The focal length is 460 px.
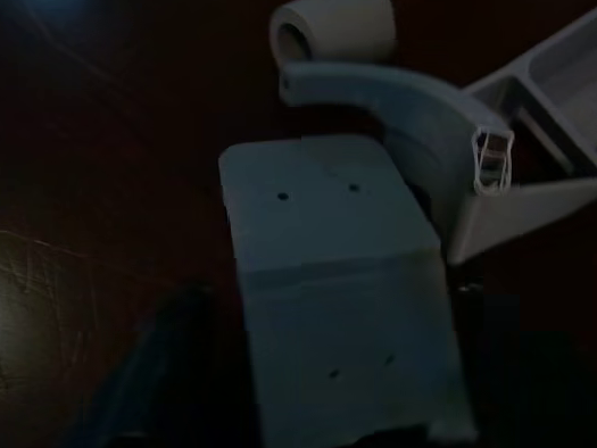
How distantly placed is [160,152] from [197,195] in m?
0.02

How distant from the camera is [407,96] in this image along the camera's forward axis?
0.12 meters

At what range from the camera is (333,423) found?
0.289 feet

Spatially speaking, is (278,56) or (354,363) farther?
(278,56)

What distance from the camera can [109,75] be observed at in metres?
0.15

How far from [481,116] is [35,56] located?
5.44 inches

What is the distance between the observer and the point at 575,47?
14.5 centimetres

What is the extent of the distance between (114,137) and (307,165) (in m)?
0.06

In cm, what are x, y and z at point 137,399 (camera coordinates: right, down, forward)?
(-2.4, 2.6, 6.9)

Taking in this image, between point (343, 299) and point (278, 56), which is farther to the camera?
point (278, 56)

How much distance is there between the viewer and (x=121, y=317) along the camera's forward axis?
0.358 ft

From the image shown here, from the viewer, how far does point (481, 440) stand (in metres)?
0.09

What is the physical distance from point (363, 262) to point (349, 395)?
0.03 meters

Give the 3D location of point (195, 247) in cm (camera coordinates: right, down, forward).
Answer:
(-2.7, 0.6, 11.9)

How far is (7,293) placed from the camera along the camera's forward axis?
110mm

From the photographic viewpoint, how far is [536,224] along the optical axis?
122 mm

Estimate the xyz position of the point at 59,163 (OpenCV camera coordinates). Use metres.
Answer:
(-0.067, -0.017, 0.129)

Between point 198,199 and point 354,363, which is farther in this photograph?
point 198,199

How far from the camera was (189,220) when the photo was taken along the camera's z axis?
12.2 centimetres

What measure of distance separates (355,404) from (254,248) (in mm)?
38

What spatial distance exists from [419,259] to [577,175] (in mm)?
66
